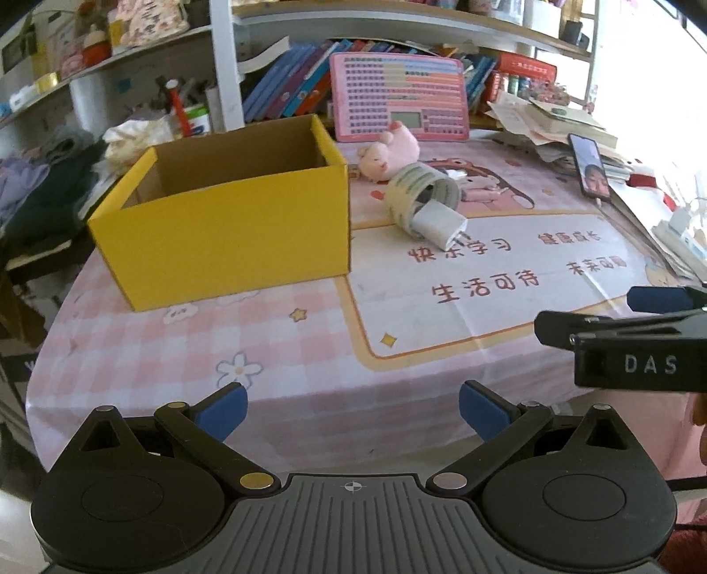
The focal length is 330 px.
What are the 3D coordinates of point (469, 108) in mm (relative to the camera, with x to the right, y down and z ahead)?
(310, -527, 735)

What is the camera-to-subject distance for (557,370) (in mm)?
289

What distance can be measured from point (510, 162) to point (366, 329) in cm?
56.8

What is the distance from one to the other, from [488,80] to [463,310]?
75.5cm

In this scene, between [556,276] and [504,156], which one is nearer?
[556,276]

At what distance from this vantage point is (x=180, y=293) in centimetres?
30.0

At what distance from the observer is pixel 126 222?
0.754 ft

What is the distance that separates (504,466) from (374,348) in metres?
0.21

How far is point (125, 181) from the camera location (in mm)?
285

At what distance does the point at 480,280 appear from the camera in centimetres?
33.6

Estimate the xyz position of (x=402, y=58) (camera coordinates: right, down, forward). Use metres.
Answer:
(0.108, -0.562, 0.592)

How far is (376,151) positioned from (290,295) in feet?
0.91

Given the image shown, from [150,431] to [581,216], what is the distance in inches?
24.55

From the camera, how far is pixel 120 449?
61 mm

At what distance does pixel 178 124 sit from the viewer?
1.908 feet

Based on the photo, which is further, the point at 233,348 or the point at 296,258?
the point at 296,258

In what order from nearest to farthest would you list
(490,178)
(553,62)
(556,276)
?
(556,276) → (490,178) → (553,62)

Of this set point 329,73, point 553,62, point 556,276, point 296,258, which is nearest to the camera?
point 296,258

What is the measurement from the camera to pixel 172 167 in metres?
0.39

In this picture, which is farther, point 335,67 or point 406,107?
point 406,107

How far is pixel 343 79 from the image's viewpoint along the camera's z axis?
0.59 meters

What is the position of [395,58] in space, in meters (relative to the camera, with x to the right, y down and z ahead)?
(0.092, -0.558, 0.590)

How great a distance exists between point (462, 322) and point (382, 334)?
3.03 inches
